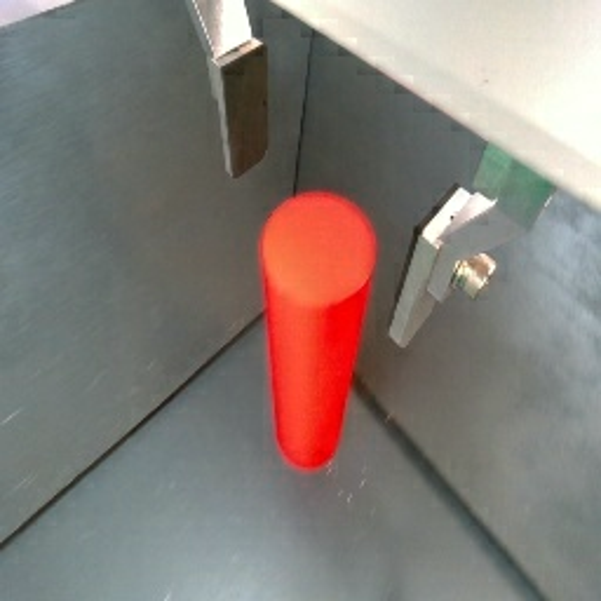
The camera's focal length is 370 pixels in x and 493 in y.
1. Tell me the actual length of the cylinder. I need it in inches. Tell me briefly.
6 in, roughly.
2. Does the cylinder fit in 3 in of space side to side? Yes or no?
yes
